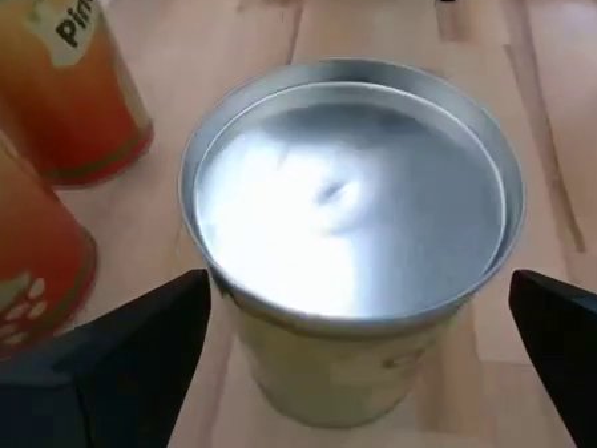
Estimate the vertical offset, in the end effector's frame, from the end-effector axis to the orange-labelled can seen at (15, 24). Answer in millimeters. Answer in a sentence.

The gripper's vertical error to the orange-labelled can seen at (15, 24), expressed in its own frame, is 64 mm up.

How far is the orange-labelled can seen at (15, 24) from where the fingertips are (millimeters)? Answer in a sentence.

The orange-labelled can seen at (15, 24) is located 146 mm from the end effector's fingertips.

